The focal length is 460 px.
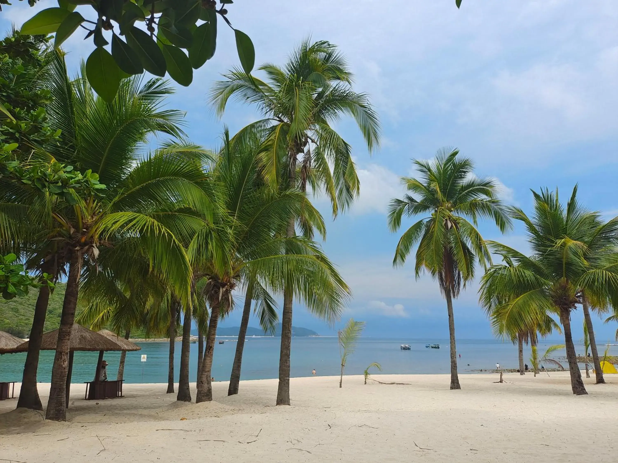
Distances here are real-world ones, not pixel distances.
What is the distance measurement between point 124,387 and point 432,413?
15214 millimetres

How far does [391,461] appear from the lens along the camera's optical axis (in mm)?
6023

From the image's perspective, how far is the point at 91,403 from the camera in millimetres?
13781

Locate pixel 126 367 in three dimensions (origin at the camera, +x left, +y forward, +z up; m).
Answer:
(21.33, 53.78, -15.90)

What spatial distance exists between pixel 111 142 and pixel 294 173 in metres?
5.78

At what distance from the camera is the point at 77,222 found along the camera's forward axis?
7.85m

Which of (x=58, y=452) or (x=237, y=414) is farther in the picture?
(x=237, y=414)

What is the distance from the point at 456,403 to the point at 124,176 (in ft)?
34.5

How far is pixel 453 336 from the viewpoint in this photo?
17.2m

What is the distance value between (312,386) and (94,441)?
14.3 metres

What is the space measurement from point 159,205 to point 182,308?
17.3ft

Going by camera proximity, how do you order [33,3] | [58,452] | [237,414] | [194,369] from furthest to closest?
[194,369]
[237,414]
[58,452]
[33,3]

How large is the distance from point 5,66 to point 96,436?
17.1 feet

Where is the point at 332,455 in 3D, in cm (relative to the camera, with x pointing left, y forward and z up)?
(-32, 628, -307)

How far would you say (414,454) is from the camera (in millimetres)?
6387

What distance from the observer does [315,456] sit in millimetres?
6223

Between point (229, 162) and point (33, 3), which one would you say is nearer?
point (33, 3)

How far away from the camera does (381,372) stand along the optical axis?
44844mm

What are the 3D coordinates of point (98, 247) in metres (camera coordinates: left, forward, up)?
(4.22, 9.21, -0.32)

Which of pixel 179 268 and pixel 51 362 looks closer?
pixel 179 268

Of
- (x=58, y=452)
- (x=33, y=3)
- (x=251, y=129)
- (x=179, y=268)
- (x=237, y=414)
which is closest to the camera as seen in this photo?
(x=33, y=3)

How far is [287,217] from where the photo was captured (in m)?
11.2

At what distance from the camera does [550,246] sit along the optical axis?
14875mm
